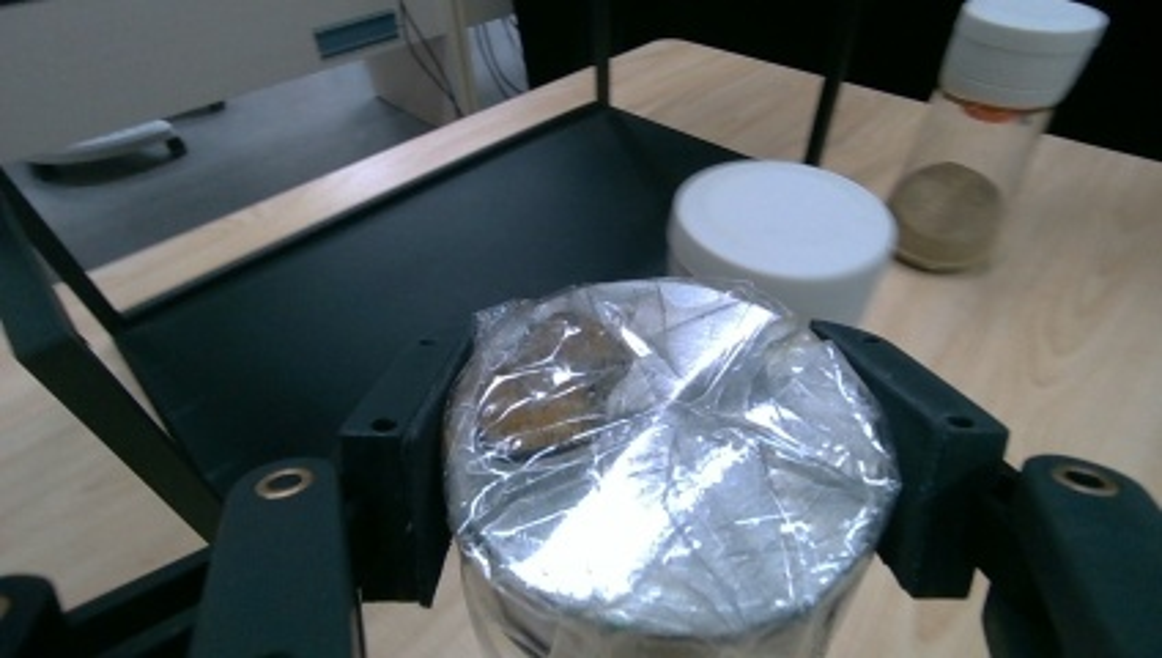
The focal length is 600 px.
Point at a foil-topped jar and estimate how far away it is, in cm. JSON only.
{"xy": [670, 453], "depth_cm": 7.1}
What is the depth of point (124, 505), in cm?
25.2
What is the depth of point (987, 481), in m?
0.071
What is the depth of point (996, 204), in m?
0.318
